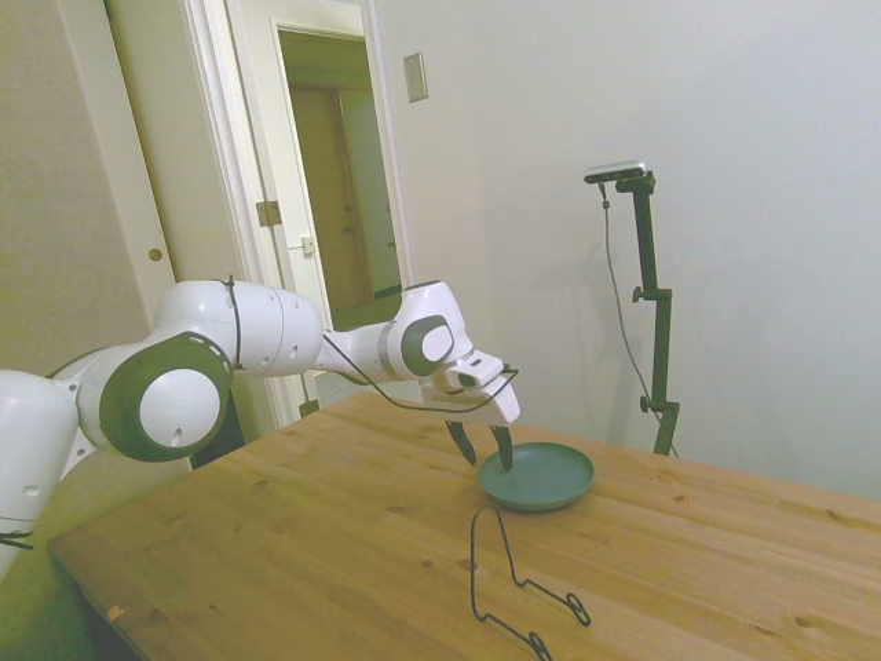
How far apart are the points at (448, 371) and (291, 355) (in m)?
0.317
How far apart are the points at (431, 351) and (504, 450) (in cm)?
23.9
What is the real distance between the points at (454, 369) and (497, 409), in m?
0.092
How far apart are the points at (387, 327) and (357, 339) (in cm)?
6.0
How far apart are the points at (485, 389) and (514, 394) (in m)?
0.053
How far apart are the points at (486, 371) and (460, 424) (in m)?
0.168
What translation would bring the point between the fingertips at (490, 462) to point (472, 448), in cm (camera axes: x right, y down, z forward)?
-3.0, -1.8, 2.8
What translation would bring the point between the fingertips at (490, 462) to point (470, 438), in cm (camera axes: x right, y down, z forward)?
-3.5, -3.7, 2.4
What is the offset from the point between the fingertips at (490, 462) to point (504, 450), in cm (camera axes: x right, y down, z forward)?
1.8, -3.2, -5.4
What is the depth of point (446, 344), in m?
0.820
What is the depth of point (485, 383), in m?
0.844
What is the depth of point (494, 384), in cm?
85.5
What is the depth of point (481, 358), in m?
0.886
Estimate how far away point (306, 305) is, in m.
0.637
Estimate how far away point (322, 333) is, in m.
0.653
